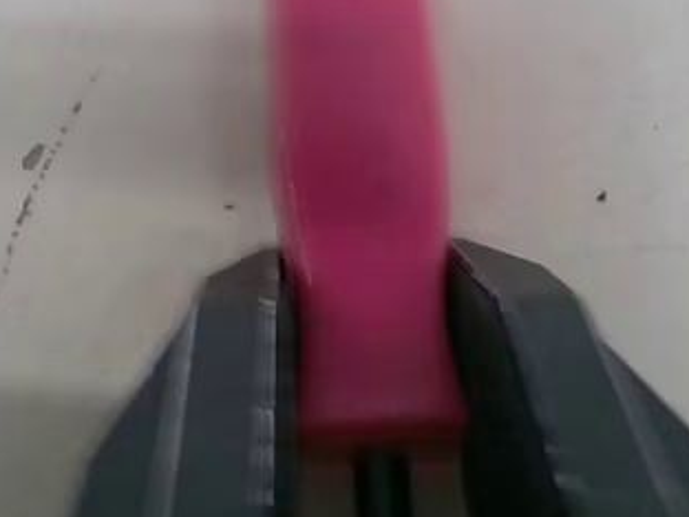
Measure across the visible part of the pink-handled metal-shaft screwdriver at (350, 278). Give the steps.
Actual span ≈ 1.6 cm
Edge pixels: (294, 283), (444, 272)
Apparent span = √((444 − 294)² + (283 − 272)²) = 150 px
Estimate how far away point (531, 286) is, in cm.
8.3
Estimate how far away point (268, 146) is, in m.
0.107
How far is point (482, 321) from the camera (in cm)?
8.1
